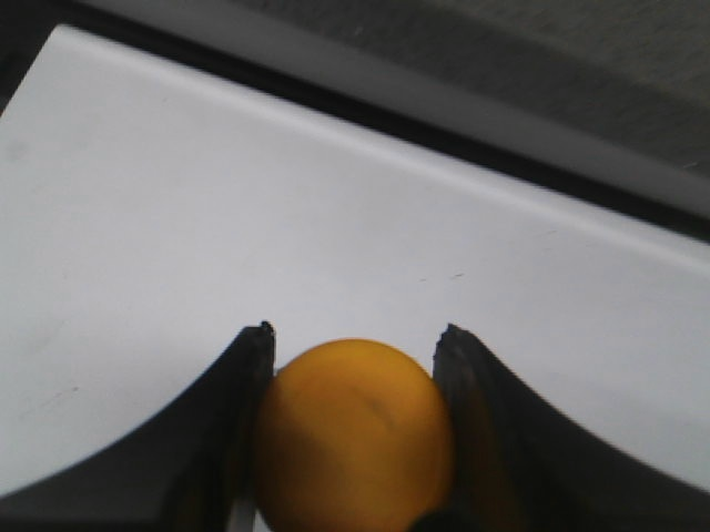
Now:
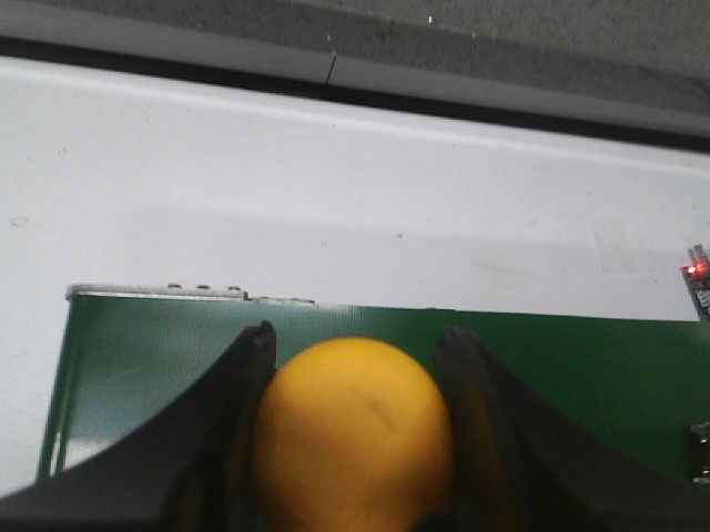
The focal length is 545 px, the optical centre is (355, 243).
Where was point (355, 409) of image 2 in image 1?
moved
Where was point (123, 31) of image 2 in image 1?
[559, 153]
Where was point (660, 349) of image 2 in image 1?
out of view
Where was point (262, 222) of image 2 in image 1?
[677, 419]
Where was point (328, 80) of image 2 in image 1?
out of view
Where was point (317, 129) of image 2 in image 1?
out of view
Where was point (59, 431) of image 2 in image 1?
out of view
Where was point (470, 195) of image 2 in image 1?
out of view
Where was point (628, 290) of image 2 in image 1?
out of view
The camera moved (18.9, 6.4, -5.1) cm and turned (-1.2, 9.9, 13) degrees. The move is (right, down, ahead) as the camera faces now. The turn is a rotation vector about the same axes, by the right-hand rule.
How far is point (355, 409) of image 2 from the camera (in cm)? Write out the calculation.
Same point in image 1: it moved, so can't triangulate
Estimated depth ≈ 9.2 cm
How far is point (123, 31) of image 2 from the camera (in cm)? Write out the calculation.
Same point in image 1: (559, 153)
Lens distortion: small
Corrected for the turn = (559, 153) rotated by (1.2, -9.9, -13) degrees = (433, 114)
Parallax in x = 433 - 123 = 310 px
Pixels from centre = 433 - 355 = 78 px
Depth = (focal length · move right - pixels from centre · move ahead) / parallax = (545 · 18.9 - 78 · (-5.1)) / 310 = (10300.5 - (-397.8)) / 310 = 10698.3 / 310 = 34.5 cm
